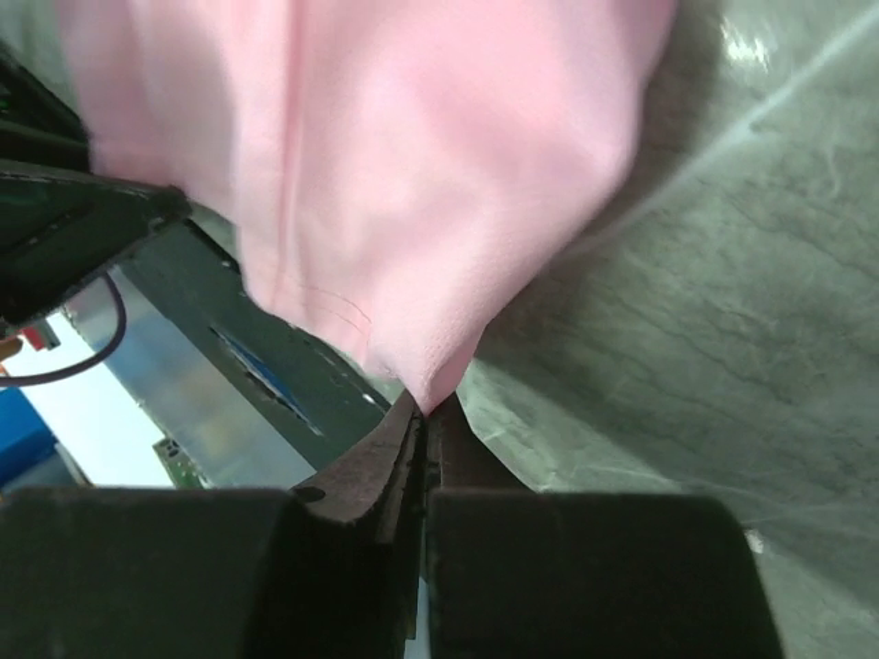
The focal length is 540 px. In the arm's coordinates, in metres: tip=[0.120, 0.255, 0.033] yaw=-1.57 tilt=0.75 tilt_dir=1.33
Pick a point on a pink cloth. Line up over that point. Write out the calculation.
Pink cloth: at (401, 154)
Going straight down, the gripper lands at: (483, 352)
Gap right in the image: about -0.020 m
Gap up in the image: about 0.059 m
Image right, in the arm's axes = (cos(yaw), sin(yaw)) = (cos(-1.57), sin(-1.57)) = (0.001, -1.000)
Image up, in the arm's axes = (-sin(yaw), cos(yaw)) = (1.000, 0.001)
Move = gap right * image right + gap up * image up = -0.020 * (0.001, -1.000) + 0.059 * (1.000, 0.001) = (0.059, 0.020) m
New position = tip + move = (0.120, 0.255) + (0.059, 0.020) = (0.179, 0.275) m
Distance to move = sqrt(0.059^2 + 0.020^2) = 0.062 m
Lined up already (within 0.02 m)? 0.062 >= 0.02, so no
